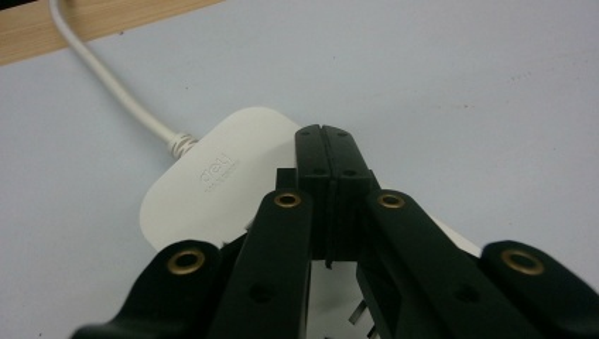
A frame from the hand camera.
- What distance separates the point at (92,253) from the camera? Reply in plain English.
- The point at (92,253) lies at roughly 13.6 cm from the camera.
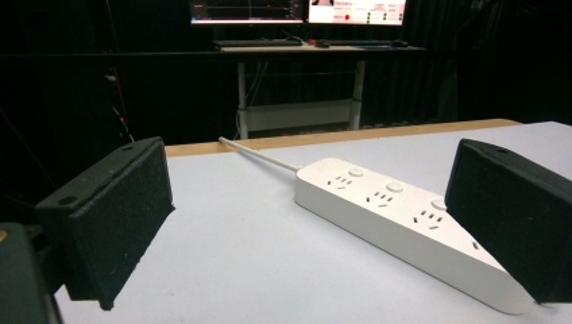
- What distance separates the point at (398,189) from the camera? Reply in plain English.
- The point at (398,189) lies at roughly 27.5 cm from the camera.
